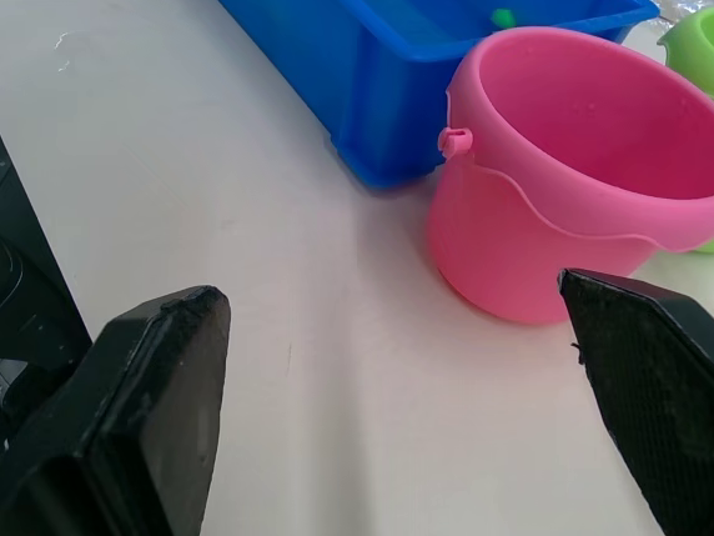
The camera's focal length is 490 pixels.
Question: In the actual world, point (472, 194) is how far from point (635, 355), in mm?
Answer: ~114 millimeters

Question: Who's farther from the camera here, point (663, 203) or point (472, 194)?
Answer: point (472, 194)

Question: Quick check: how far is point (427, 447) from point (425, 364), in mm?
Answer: ~35 millimeters

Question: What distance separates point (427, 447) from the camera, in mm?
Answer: ~177 millimeters

